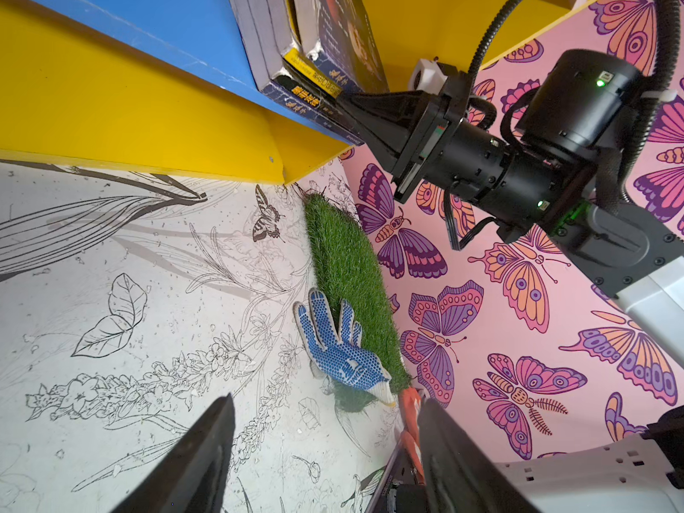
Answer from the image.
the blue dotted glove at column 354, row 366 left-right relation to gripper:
right
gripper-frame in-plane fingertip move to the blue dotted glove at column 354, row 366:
right: 1.8 in / down: 9.2 in
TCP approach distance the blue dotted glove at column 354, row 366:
9.3 in
